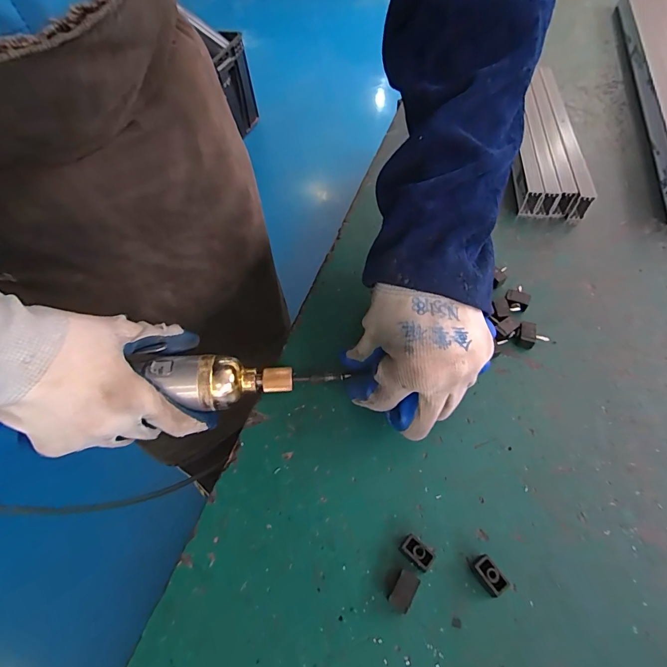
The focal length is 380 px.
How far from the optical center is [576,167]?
388 millimetres

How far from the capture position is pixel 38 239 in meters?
0.336

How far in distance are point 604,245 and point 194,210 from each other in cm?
41.0

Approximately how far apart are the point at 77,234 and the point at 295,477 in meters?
0.290

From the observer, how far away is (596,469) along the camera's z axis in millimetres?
254

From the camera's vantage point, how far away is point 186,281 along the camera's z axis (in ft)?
1.548

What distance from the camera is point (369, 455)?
0.267 meters

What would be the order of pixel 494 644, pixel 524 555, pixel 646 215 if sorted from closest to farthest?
pixel 494 644 < pixel 524 555 < pixel 646 215

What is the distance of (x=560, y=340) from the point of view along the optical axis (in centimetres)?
30.9

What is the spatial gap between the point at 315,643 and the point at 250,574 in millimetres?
51

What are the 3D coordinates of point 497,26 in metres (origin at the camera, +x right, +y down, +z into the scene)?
(0.090, -0.168, 0.210)

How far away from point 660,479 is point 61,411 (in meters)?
0.377

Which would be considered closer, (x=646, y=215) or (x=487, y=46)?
(x=487, y=46)

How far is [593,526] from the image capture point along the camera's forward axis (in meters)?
0.237

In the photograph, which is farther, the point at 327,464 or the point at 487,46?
the point at 327,464

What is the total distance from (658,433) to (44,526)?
64.42 inches

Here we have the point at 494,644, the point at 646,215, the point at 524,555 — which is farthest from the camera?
the point at 646,215

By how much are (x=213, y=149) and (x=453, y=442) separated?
351 mm

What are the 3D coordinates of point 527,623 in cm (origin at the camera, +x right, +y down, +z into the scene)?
(10.6, 15.9, 21.1)

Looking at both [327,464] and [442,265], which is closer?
[442,265]

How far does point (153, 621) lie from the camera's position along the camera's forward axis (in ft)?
0.715

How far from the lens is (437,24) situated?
0.221 meters

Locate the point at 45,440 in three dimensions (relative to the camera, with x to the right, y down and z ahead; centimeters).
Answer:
(-17.5, 6.5, 23.4)
